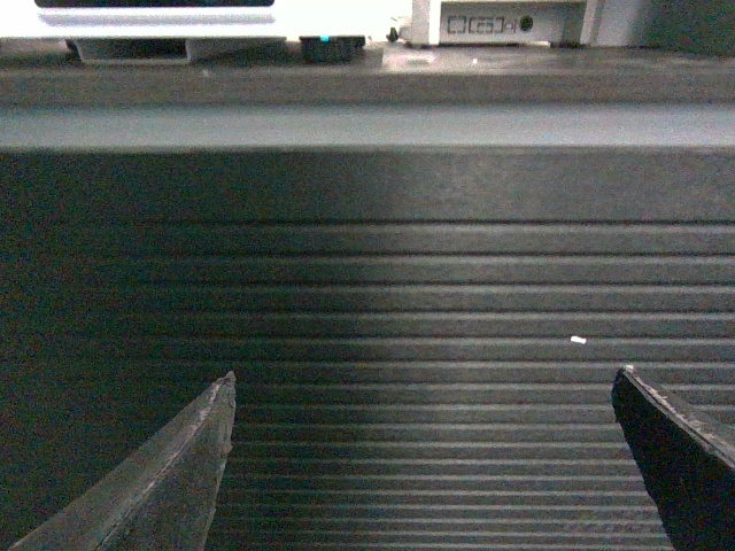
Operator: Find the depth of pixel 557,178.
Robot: 286 millimeters
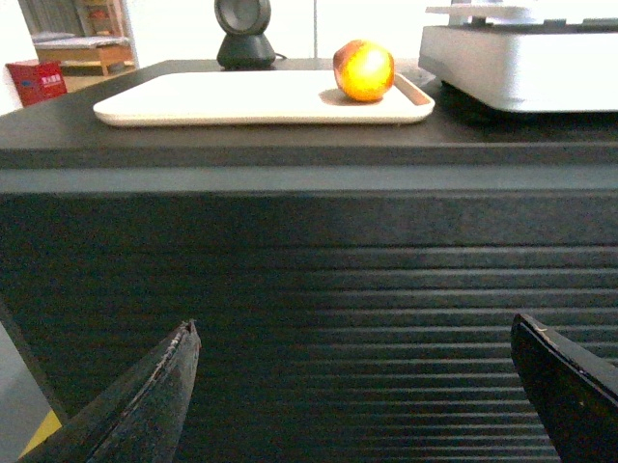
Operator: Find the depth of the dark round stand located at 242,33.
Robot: 638 millimeters
